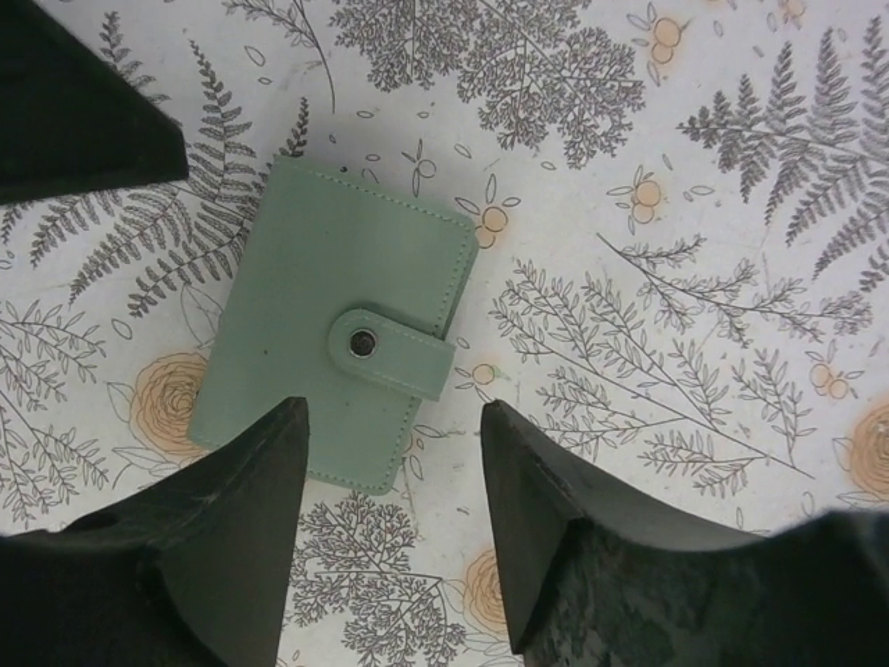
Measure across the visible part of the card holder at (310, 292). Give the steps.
Actual size ≈ 8.0 cm
Edges: (229, 295), (450, 363)
Size in pixels = √((450 − 229)² + (363 − 295)²) = 231 px
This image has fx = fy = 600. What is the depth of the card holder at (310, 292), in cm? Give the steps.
Depth = focal length × actual size ÷ size in pixels = 600 × 8.0 ÷ 231 = 20.8 cm
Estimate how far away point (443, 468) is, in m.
0.234
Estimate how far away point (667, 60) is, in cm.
22.6
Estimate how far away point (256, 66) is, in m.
0.213
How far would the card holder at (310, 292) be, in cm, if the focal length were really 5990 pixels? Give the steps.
Depth = focal length × actual size ÷ size in pixels = 5990 × 8.0 ÷ 231 = 207.4 cm
